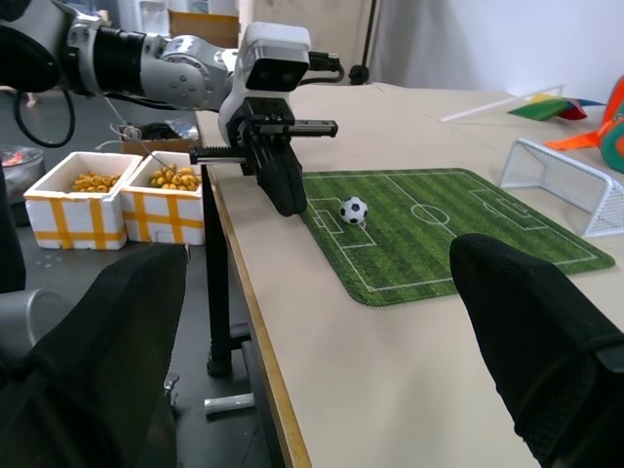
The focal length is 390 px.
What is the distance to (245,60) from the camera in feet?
0.945

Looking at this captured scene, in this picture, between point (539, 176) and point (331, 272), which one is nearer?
point (331, 272)

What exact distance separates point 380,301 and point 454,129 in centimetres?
46.8

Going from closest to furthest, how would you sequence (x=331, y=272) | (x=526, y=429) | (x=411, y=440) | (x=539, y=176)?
(x=526, y=429)
(x=411, y=440)
(x=331, y=272)
(x=539, y=176)

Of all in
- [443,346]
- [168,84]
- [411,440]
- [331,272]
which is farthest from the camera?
[168,84]

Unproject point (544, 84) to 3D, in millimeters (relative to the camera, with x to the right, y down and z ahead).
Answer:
(537, -332, 849)

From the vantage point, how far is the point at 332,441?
0.156 metres

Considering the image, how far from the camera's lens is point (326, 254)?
0.271 meters

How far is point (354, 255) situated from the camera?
0.273 m

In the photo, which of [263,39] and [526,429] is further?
[263,39]

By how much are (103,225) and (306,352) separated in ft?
4.794

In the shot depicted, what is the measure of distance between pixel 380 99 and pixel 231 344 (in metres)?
0.684

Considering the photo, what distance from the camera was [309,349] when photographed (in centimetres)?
19.8

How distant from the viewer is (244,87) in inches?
12.14

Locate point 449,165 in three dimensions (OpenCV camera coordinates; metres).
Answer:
(0.173, -0.080, 0.458)

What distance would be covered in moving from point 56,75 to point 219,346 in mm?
780

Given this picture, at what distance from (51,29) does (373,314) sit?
0.345 m

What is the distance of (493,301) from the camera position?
0.081 m

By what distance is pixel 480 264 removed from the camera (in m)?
0.086

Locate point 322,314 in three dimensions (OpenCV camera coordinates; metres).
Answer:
(0.009, 0.048, 0.222)

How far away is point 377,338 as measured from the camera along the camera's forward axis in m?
0.209

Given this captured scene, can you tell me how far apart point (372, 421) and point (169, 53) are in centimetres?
34.6

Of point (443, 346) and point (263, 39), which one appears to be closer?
point (443, 346)
